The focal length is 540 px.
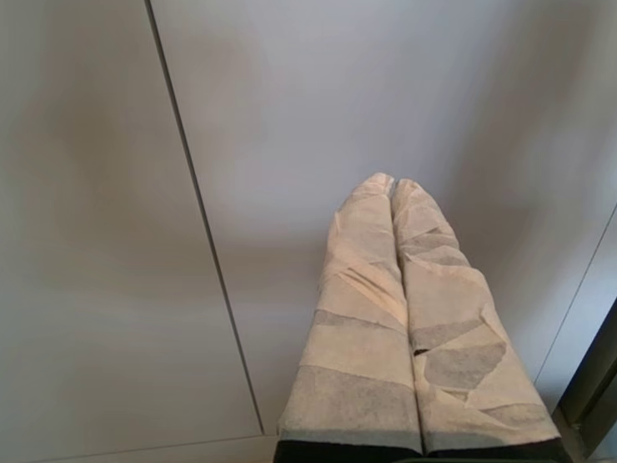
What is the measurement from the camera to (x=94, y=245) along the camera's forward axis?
0.574 m

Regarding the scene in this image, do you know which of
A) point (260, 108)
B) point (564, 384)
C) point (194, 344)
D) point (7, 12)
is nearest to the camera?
point (7, 12)

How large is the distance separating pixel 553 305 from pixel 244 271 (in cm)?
43.5

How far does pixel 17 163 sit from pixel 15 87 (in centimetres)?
7.8

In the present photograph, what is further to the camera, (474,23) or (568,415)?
(568,415)

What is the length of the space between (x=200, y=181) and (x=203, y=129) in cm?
6.0

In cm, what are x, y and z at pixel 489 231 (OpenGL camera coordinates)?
(20.9, 0.0, -62.2)

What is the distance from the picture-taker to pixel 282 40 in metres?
0.434

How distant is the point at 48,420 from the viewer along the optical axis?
0.823 meters

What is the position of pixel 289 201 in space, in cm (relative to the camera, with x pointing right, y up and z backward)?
(-1.9, 3.0, -55.7)

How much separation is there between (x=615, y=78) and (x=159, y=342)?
59.5 centimetres

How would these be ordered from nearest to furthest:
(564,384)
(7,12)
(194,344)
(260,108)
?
1. (7,12)
2. (260,108)
3. (194,344)
4. (564,384)

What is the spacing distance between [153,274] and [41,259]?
112 millimetres

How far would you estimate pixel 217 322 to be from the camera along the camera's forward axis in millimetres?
693

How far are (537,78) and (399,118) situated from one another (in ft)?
0.421

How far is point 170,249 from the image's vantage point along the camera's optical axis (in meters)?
0.590

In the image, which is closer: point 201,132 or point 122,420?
point 201,132

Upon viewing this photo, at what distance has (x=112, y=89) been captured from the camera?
17.71 inches

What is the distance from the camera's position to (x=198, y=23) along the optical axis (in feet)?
1.369

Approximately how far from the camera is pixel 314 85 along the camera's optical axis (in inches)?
18.30

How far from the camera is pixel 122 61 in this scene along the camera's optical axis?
0.433 m

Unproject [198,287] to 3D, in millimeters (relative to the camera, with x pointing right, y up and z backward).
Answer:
(-126, -64, -640)

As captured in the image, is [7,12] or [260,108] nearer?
[7,12]
